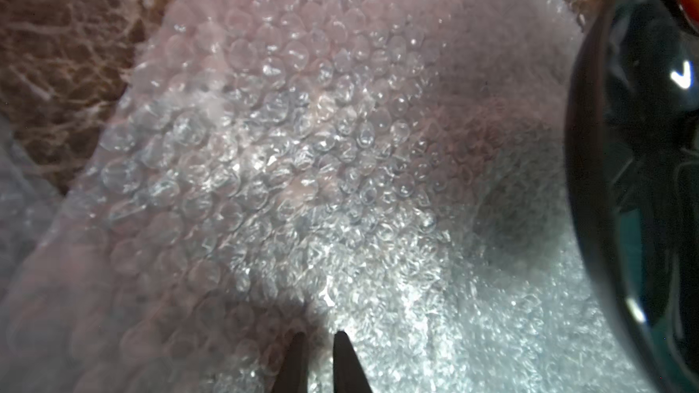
- the bubble wrap at (321, 181) separation from fingertips (inches): 2.2
